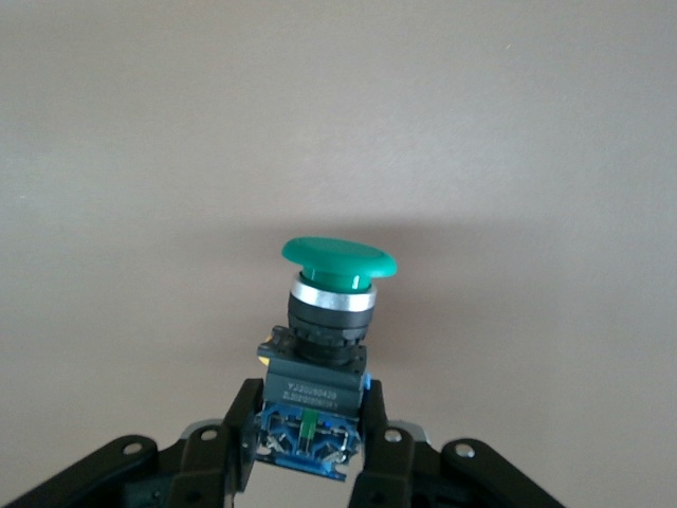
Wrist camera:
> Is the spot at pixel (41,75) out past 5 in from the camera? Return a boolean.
true
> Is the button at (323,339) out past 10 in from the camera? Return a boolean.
false
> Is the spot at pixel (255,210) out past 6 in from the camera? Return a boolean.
true
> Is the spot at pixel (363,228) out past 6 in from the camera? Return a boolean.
true
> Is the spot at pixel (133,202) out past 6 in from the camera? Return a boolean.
true
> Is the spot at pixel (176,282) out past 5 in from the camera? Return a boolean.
true
